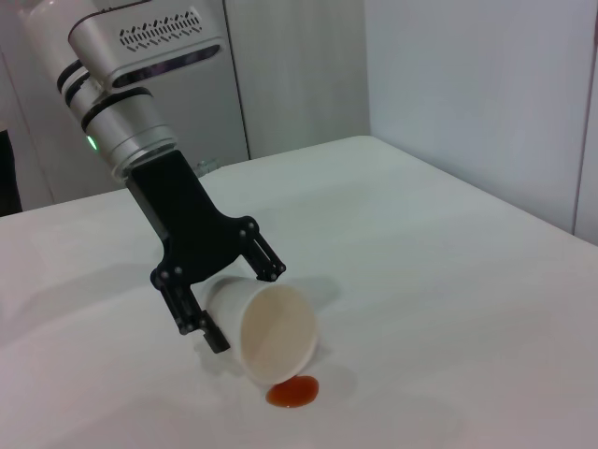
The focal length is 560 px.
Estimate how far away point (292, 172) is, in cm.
82.7
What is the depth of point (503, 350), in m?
0.442
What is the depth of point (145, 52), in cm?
32.9
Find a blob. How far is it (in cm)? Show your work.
Pixel: (291, 391)
Opposite edges: (268, 391), (318, 391)
Apparent size = 318 - 268 = 50 px
True size ≈ 3.7 cm
Distance = focal length * true size / apparent size = 560 * 3.7 / 50 = 41.4 cm
